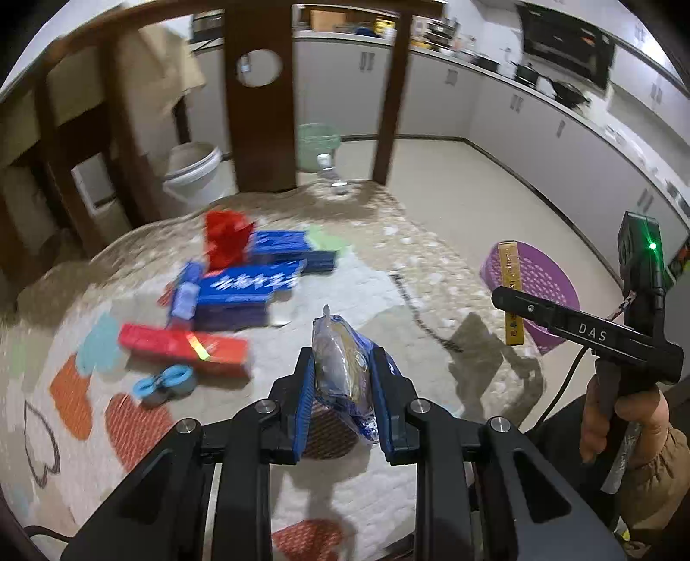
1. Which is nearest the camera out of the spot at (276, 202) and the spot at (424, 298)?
The spot at (424, 298)
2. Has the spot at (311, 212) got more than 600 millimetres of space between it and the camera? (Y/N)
N
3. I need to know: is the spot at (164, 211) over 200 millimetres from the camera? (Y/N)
Y
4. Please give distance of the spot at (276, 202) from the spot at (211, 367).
254 millimetres
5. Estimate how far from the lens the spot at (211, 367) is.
202 millimetres
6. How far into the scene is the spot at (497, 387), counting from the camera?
226 millimetres
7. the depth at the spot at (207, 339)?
199 millimetres
